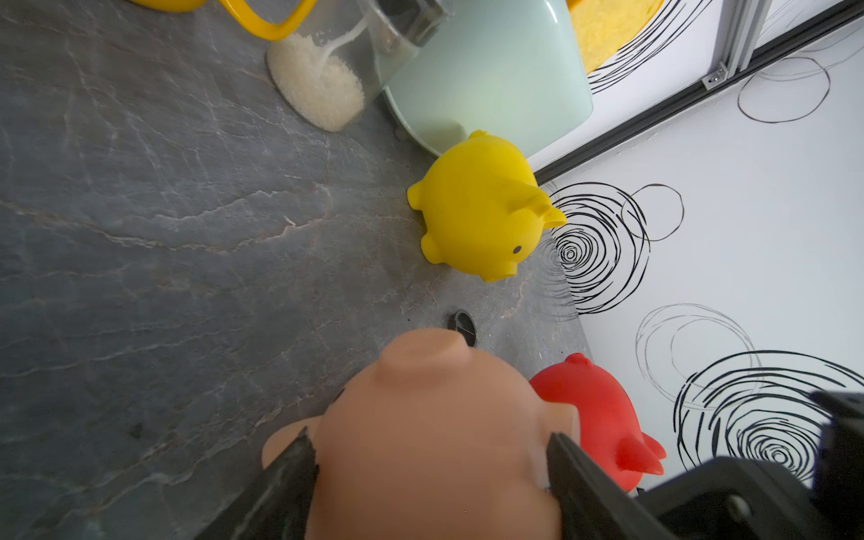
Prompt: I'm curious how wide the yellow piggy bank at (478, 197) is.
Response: I'd estimate 111 mm.

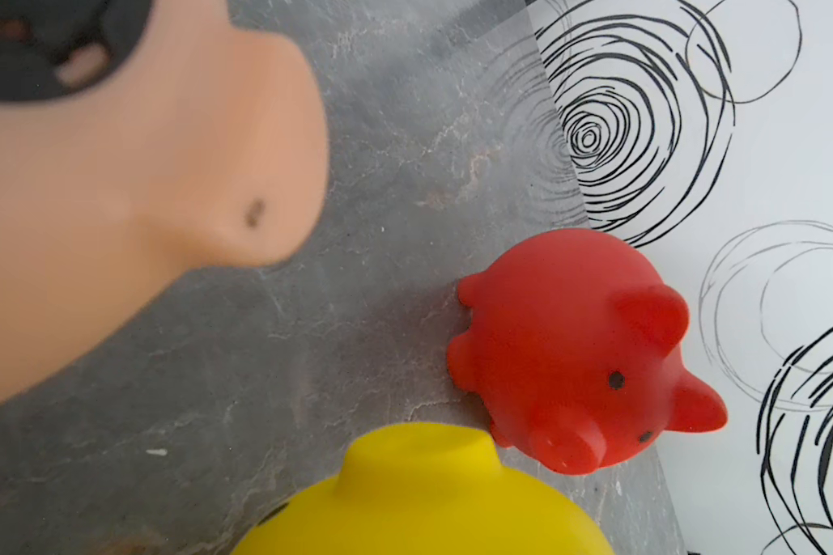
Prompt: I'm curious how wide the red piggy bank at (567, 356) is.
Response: I'd estimate 102 mm.

